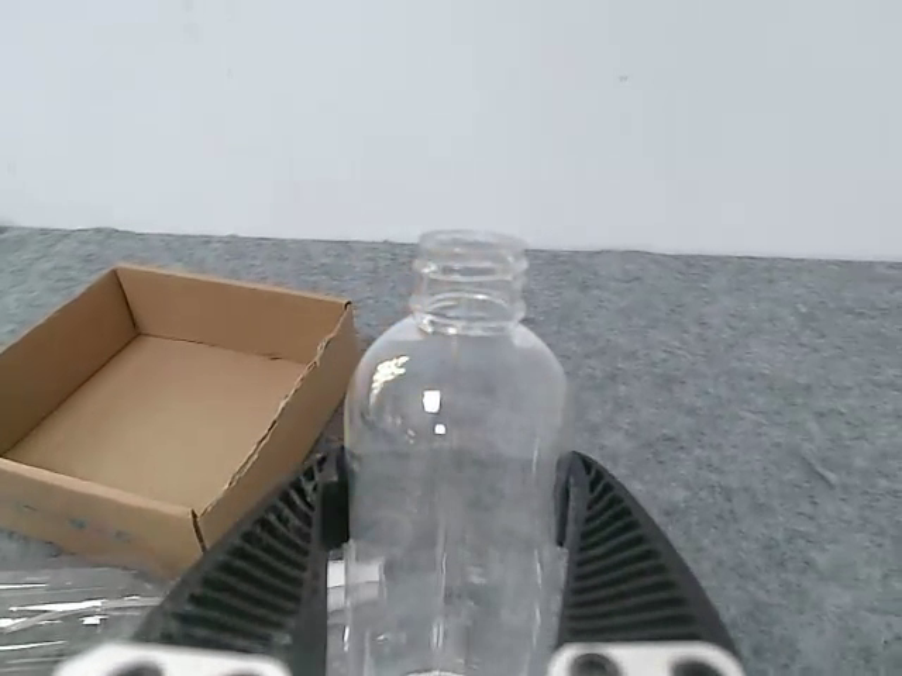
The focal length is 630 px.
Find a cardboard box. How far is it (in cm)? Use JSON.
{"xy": [171, 393], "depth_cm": 39.3}
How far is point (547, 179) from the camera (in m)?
0.49
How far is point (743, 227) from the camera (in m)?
0.51
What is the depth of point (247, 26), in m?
0.43
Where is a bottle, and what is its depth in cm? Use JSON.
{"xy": [440, 485], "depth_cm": 11.8}
